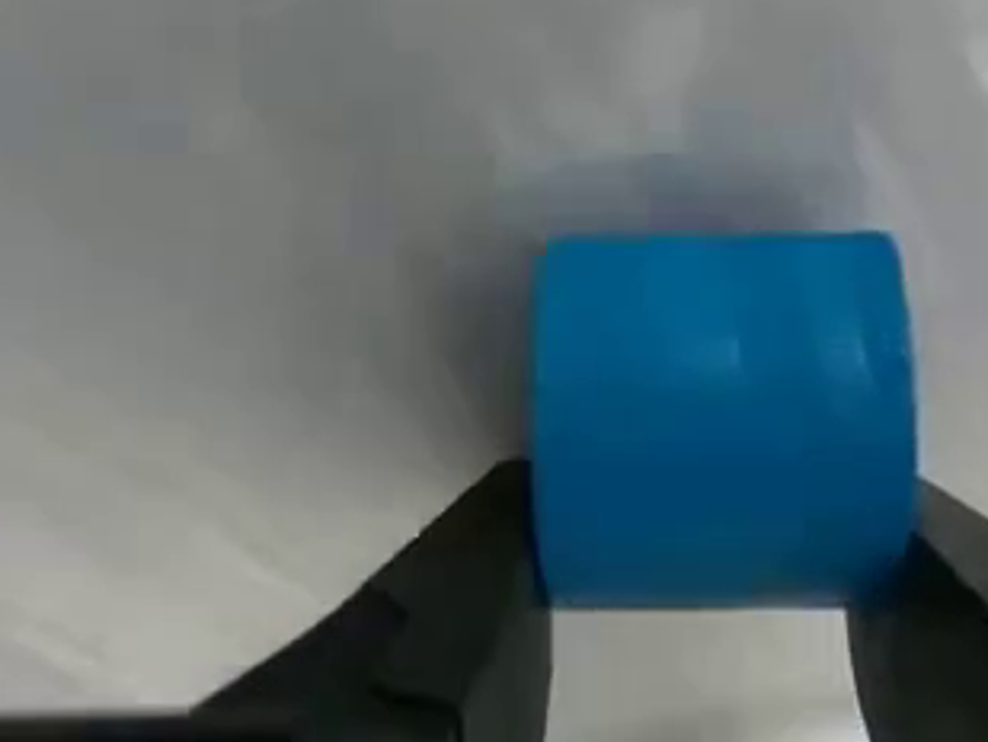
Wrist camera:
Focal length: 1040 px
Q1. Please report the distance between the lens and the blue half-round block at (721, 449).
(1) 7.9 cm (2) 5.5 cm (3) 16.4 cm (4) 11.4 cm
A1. (1)

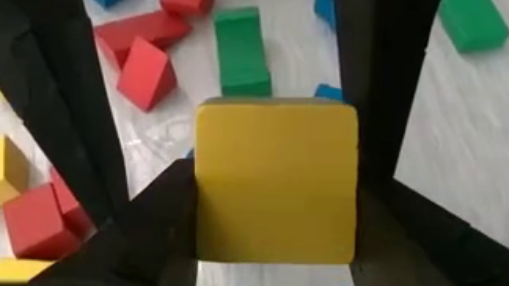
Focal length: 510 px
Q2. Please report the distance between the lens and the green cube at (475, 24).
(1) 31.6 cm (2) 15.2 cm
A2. (1)

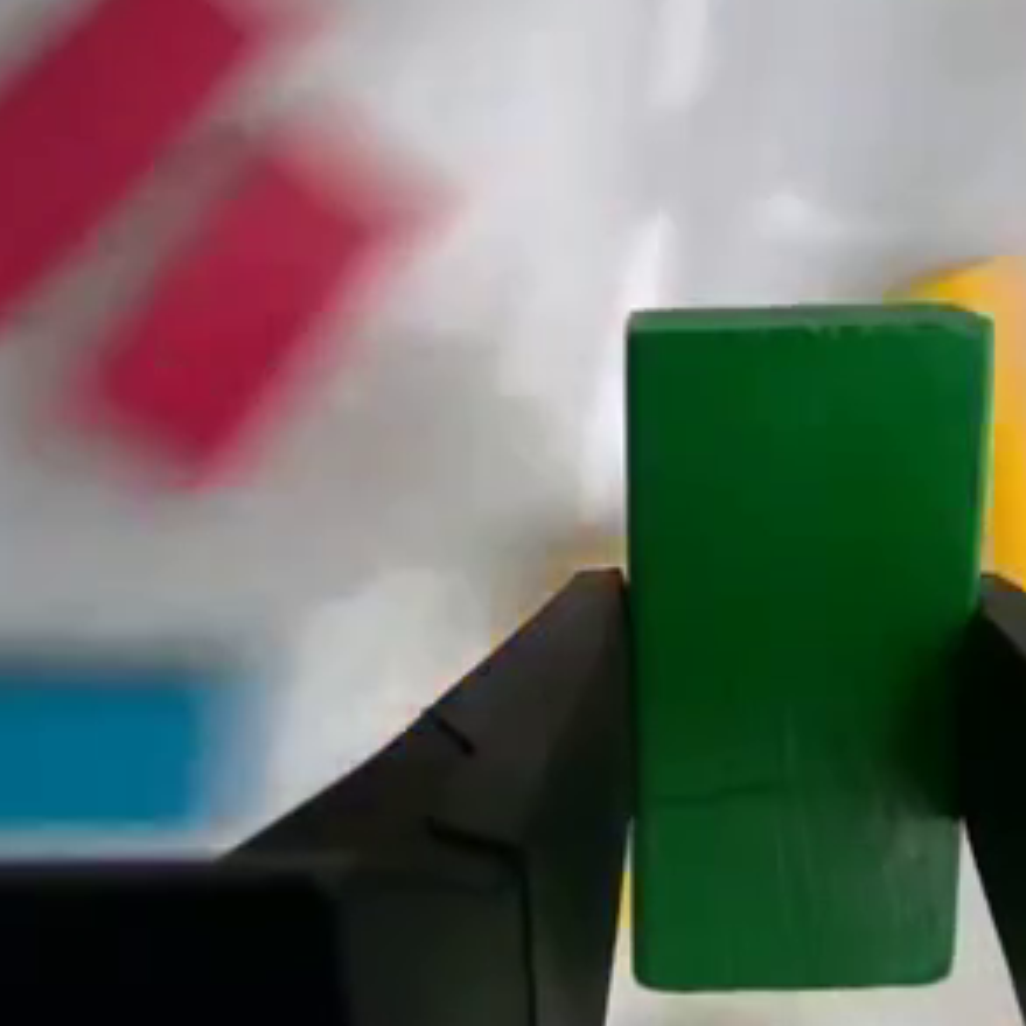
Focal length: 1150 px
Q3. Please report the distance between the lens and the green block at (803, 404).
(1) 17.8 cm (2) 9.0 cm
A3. (2)

